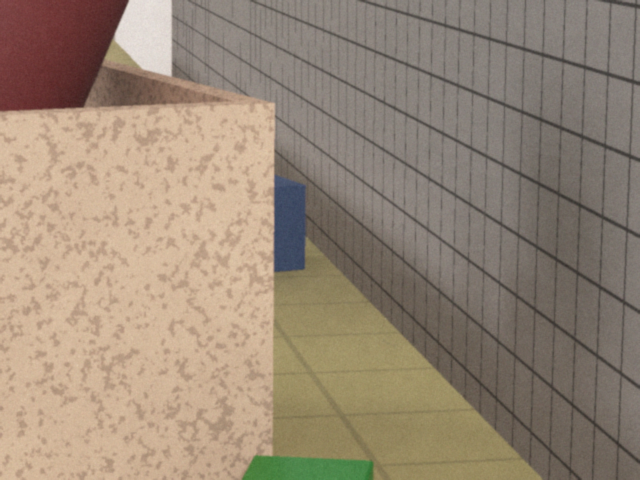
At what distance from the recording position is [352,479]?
46.3cm

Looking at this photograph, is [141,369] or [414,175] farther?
[414,175]

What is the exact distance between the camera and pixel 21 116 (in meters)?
0.448

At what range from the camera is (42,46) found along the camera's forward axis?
504mm

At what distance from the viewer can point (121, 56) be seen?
1917 mm

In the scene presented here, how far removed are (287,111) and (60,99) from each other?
965mm

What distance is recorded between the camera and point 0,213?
45.0cm

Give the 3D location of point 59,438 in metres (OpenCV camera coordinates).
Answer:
(-0.064, 0.049, 0.466)

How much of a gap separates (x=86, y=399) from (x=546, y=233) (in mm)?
392

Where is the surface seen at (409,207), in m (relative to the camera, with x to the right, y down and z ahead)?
(0.051, -0.019, 1.079)

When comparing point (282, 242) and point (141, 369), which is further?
point (282, 242)

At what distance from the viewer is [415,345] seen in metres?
1.072

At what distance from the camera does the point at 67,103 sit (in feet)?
1.703

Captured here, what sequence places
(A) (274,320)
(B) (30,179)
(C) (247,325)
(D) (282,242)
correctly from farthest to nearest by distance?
(D) (282,242)
(A) (274,320)
(C) (247,325)
(B) (30,179)

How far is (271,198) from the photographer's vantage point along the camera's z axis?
1.576 ft

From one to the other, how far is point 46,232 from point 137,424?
5.6 centimetres

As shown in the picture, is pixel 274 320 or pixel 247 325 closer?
pixel 247 325

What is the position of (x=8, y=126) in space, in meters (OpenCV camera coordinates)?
(-0.074, -0.027, 0.447)

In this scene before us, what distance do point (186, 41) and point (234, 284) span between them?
65.86 inches

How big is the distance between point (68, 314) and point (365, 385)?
0.734ft

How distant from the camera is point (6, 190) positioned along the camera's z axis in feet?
1.475

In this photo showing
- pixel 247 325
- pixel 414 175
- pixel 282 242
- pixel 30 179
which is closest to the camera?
pixel 30 179

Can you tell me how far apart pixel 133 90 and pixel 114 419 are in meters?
0.115
